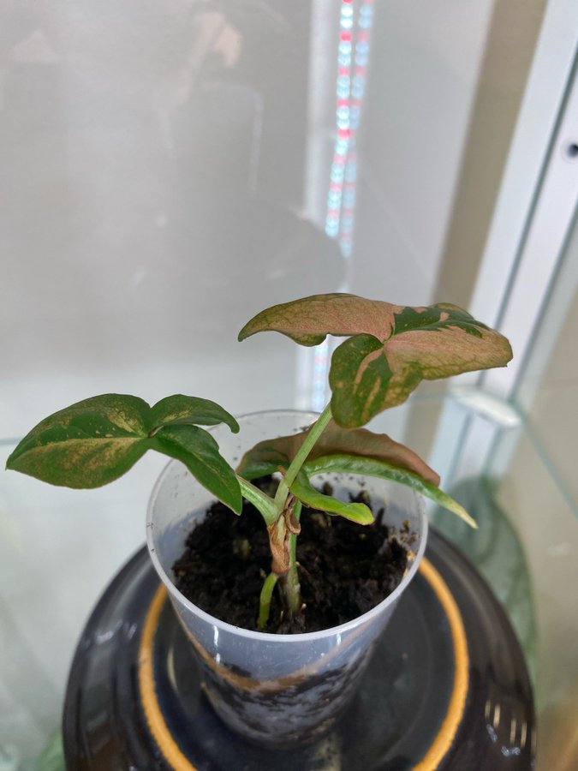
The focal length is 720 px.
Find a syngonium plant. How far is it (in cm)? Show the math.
Location: (298, 458)
Edges: (7, 465), (510, 355)
Apparent size = sqrt((510 - 7)**2 + (465 - 355)**2) = 515 px
True size ~ 12.2 cm
Distance = focal length * true size / apparent size = 720 * 12.2 / 515 = 17.1 cm
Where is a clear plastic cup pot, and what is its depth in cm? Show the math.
Location: (262, 660)
Edges: (239, 421), (300, 739)
Apparent size = sqrt((300 - 239)**2 + (739 - 421)**2) = 324 px
True size ~ 9.4 cm
Distance = focal length * true size / apparent size = 720 * 9.4 / 324 = 20.9 cm
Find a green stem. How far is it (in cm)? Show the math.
Location: (292, 571)
Edges: (291, 615), (295, 501)
Apparent size = sqrt((295 - 291)**2 + (615 - 501)**2) = 114 px
True size ~ 3.2 cm
Distance = focal length * true size / apparent size = 720 * 3.2 / 114 = 20.2 cm
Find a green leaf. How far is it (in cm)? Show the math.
Location: (385, 348)
Edges: (239, 335), (511, 355)
Apparent size = sqrt((511 - 239)**2 + (355 - 335)**2) = 273 px
True size ~ 6.3 cm
Distance = focal length * true size / apparent size = 720 * 6.3 / 273 = 16.6 cm
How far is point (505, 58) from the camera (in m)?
0.27
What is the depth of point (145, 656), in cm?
25.2
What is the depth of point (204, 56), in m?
0.26
